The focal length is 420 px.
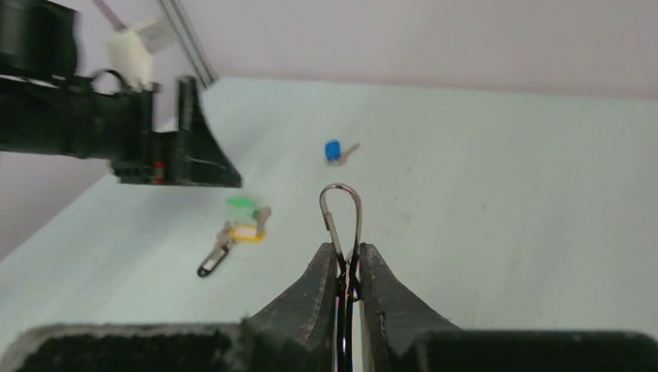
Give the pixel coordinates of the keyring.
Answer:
[340, 186]

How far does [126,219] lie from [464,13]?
56.6 cm

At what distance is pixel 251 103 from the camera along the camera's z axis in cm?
79.7

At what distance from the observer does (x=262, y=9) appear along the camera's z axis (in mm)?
754

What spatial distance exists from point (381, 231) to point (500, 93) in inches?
11.85

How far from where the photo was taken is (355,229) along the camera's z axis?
489 millimetres

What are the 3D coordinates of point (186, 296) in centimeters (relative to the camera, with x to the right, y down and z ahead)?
(-16.4, 12.8, 48.4)

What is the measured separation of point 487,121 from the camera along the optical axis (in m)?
0.569

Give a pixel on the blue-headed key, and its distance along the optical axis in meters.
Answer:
[332, 151], 0.604 meters

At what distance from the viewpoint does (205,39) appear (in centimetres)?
88.1

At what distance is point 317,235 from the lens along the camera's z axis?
1.639ft

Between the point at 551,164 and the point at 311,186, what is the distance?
11.83 inches

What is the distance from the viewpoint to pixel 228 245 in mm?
525

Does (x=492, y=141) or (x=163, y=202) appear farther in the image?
(x=163, y=202)

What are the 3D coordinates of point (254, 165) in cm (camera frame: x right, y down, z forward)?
(-11.3, -3.0, 64.5)

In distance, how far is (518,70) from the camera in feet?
1.924

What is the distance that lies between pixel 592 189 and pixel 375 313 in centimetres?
44.7

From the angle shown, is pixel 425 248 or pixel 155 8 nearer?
pixel 425 248

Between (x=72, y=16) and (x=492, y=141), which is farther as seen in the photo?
(x=492, y=141)
